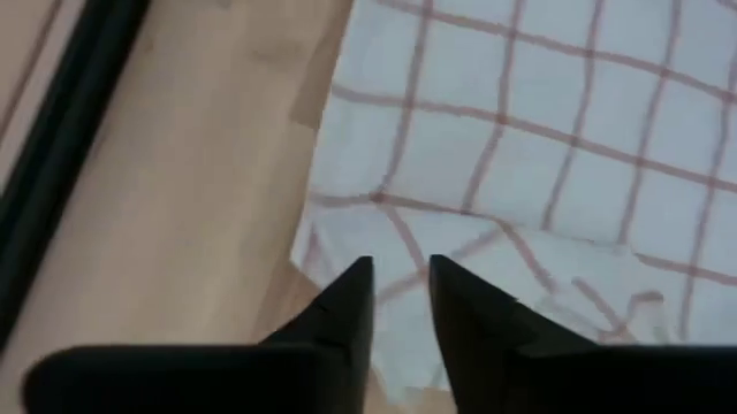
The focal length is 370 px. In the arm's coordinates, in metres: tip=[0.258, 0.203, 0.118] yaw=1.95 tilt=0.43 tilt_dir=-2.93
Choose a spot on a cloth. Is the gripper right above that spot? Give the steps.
Cloth: at (525, 154)
Spot straight below the gripper: (373, 256)
Offset right in the picture ≈ 0.104 m
Offset up in the picture ≈ 0.068 m
Picture right, in the arm's axes = (cos(yaw), sin(yaw)) = (cos(1.95), sin(1.95)) = (-0.370, 0.929)
Picture up, in the arm's axes = (-sin(yaw), cos(yaw)) = (-0.929, -0.370)
Move = offset right × picture right + offset up × picture up = 0.104 × (-0.370, 0.929) + 0.068 × (-0.929, -0.370) = (-0.102, 0.071) m
Goal = tip + move = (0.258, 0.203) + (-0.102, 0.071) = (0.156, 0.274) m
Length of the move = √((-0.102)² + 0.071²) = 0.124 m
Lined up (within 0.02 m)? 0.124 ≥ 0.02, so no
